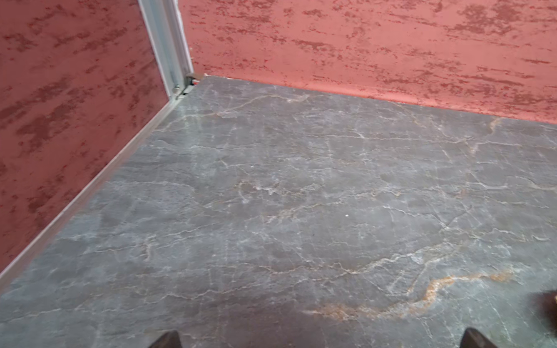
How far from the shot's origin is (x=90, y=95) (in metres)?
0.356

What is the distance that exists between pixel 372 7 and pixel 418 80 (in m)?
0.120

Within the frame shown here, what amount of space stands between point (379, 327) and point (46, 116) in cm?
35.2

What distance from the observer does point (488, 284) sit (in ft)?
0.648

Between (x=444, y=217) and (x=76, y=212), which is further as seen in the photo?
(x=76, y=212)

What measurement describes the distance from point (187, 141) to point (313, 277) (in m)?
0.210

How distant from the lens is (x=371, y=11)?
36.3cm

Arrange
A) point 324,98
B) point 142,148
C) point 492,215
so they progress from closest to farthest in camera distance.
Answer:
point 492,215
point 142,148
point 324,98

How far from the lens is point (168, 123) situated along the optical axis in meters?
0.365

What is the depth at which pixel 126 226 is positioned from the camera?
259 millimetres

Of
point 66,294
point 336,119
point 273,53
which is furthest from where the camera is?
point 273,53

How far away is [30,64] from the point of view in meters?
0.293

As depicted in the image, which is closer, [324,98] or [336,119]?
[336,119]

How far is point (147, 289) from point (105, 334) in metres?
0.032

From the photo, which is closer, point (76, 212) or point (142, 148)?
point (76, 212)

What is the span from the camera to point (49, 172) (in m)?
0.319

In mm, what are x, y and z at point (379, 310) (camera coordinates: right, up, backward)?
(74, -93, -192)

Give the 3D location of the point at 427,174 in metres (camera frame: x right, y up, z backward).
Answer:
(0.164, -0.001, -0.287)

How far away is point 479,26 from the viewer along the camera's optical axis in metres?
0.332

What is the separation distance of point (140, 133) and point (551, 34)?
0.558 meters

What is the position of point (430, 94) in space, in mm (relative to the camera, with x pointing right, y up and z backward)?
(233, 114, -404)

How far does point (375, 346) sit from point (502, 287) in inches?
4.58

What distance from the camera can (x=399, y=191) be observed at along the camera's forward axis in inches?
10.71
